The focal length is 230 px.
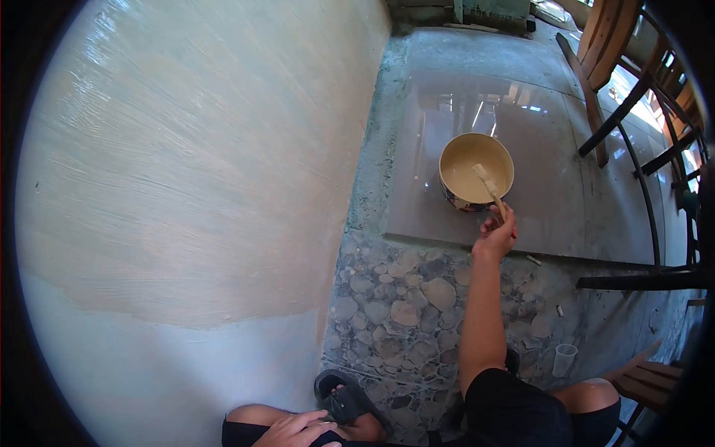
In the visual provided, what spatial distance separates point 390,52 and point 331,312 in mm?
996

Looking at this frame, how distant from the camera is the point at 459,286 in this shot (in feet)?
1.76

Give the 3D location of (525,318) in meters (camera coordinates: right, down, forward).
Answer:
(0.428, 0.272, 0.460)

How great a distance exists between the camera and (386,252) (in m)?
0.60

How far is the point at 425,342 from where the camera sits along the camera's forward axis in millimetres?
525

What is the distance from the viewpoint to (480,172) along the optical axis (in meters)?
0.43

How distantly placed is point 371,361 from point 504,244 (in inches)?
18.14

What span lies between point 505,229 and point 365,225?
373mm

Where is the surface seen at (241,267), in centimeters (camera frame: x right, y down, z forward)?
(-18.8, 7.5, 30.2)

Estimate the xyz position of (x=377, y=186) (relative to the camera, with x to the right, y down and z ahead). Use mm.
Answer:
(34, -89, 657)

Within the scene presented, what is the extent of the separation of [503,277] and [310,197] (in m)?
0.51

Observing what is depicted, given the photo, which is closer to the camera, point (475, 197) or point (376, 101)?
point (475, 197)

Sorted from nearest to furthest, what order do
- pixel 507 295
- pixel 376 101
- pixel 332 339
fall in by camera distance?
pixel 507 295
pixel 332 339
pixel 376 101

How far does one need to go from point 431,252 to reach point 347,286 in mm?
247

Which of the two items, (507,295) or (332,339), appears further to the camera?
(332,339)

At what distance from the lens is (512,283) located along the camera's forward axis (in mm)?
493

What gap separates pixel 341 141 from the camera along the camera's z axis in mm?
557

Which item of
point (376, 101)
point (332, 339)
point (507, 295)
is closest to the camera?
point (507, 295)

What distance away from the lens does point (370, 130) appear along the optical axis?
2.301 feet

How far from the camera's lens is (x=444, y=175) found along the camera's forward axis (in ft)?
2.04

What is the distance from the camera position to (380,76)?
2.453ft

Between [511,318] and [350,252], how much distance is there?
0.49 metres
